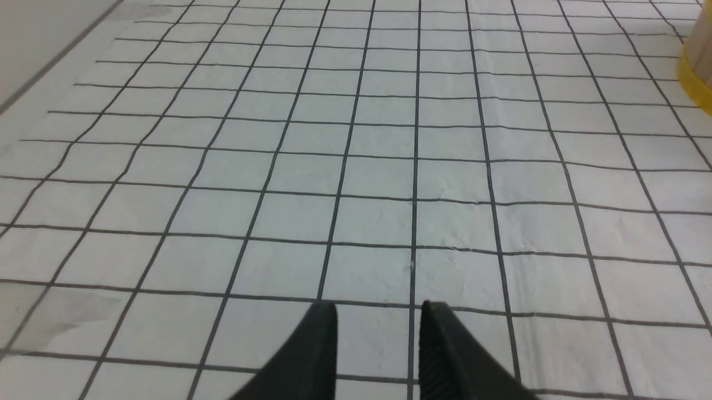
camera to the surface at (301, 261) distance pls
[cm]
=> About 27.4 cm.
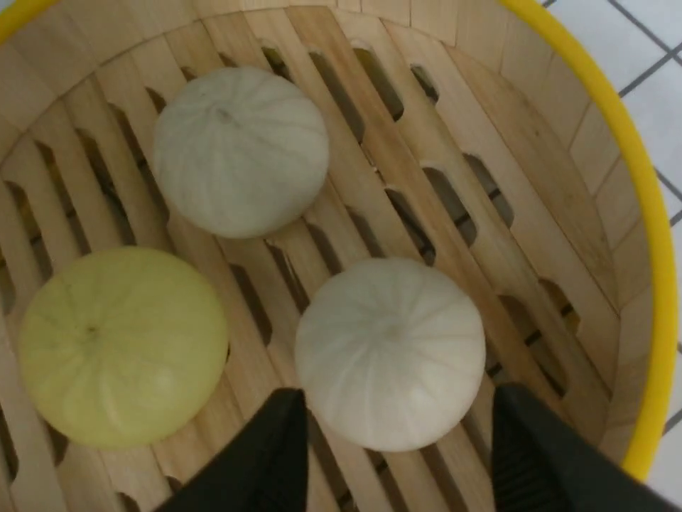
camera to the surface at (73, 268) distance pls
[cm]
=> About 18.0 cm.
